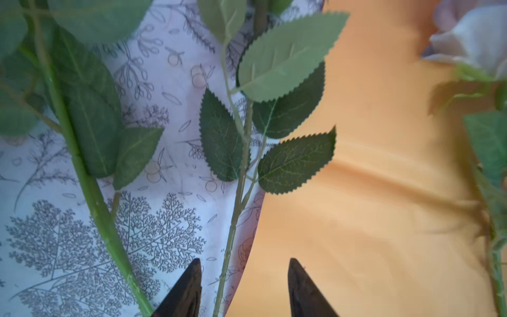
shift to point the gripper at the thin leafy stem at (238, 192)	Left by 0.004 meters; up by 0.016 meters.
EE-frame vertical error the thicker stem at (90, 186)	Up by 0.024 meters.
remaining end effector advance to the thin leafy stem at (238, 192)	0.043 meters.
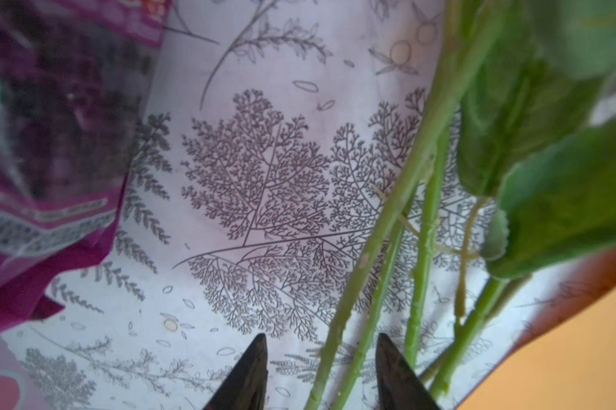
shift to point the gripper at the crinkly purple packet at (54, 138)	Left by 0.075 meters; up by 0.076 meters.
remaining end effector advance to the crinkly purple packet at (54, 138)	0.007 meters.
